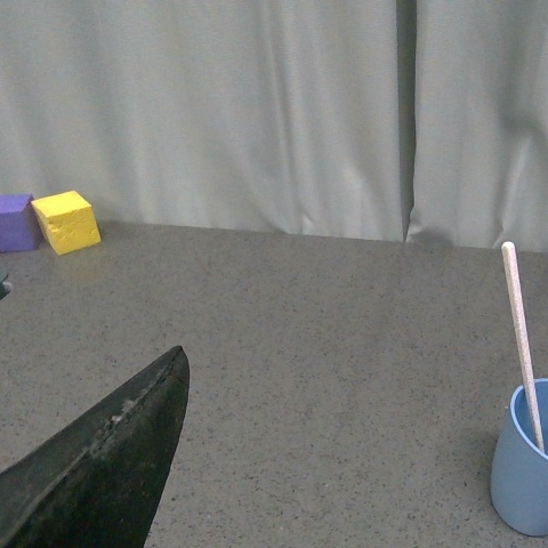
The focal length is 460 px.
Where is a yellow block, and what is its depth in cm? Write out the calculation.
Location: (66, 219)
Opposite edges: (58, 194), (77, 250)
Size in the image = √((77 - 58)² + (250 - 194)²) = 59 px
Actual size ≈ 8.5 cm
Depth = focal length × actual size / size in the image = 460 × 8.5 / 59 = 66.3 cm
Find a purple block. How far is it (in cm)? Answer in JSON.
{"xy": [6, 222], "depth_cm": 60.7}
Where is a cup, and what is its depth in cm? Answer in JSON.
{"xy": [540, 474], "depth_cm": 28.5}
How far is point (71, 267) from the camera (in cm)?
60.7
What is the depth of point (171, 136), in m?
0.636
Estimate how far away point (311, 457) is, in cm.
38.0
